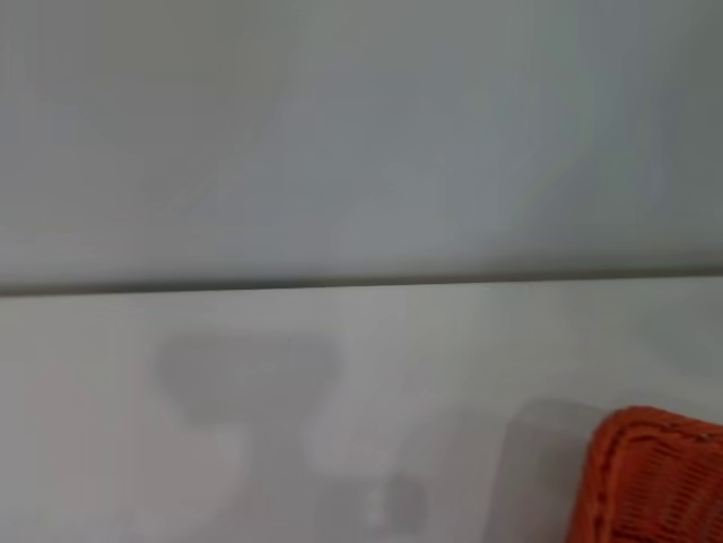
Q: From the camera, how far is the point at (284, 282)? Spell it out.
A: forty-seven centimetres
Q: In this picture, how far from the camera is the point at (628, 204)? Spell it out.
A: forty-two centimetres
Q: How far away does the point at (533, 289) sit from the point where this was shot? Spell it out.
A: forty-seven centimetres
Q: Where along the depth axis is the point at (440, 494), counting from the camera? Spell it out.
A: forty centimetres
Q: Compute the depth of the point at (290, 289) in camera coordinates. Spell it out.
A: forty-five centimetres
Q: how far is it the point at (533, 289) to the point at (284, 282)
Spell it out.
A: seventeen centimetres
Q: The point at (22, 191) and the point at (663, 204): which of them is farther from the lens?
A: the point at (663, 204)
